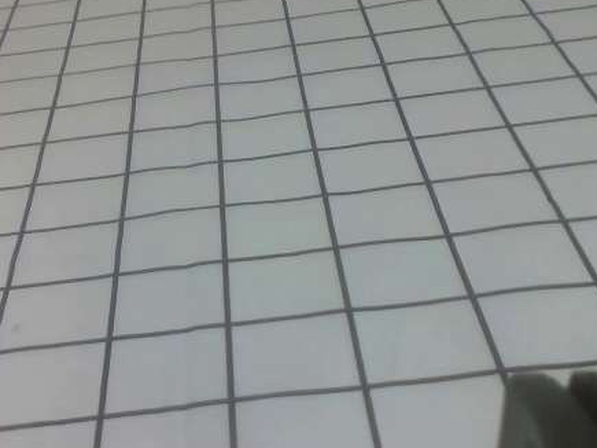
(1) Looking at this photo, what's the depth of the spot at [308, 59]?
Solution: The spot at [308, 59] lies at roughly 50.1 centimeters from the camera.
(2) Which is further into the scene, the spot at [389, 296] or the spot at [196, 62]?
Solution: Of the pair the spot at [389, 296] and the spot at [196, 62], the one farther out is the spot at [196, 62].
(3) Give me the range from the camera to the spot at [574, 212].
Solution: In camera coordinates, the spot at [574, 212] has a depth of 37.0 centimeters.
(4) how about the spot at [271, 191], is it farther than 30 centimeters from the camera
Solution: Yep.
